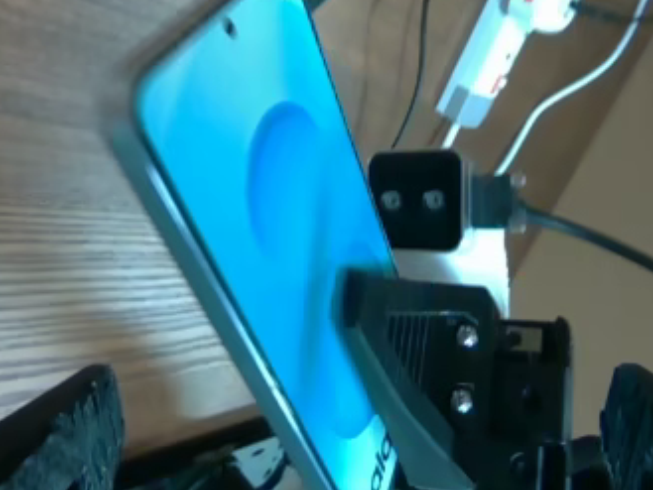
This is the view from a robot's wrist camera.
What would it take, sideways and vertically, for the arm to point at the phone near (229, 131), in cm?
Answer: 2.6 centimeters left, 2.5 centimeters up
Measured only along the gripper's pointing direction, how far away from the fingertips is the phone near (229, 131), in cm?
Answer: About 4.2 centimeters
